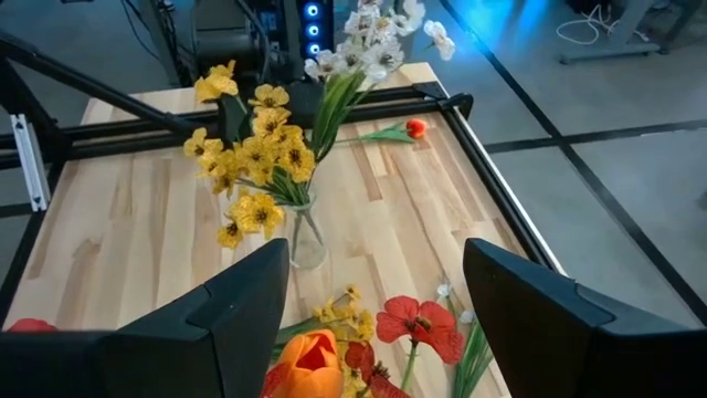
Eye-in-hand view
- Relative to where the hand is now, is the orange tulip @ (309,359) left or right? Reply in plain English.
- It's left for the orange tulip @ (309,359).
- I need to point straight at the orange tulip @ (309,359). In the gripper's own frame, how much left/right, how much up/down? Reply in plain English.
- It's 0.027 m left and 0.056 m down in the gripper's frame.
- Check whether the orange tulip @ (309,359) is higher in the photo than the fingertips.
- No.
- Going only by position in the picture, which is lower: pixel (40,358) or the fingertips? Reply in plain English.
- In the picture, pixel (40,358) appears lower than the fingertips.
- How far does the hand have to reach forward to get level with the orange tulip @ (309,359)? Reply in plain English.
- Something like 0.015 m.
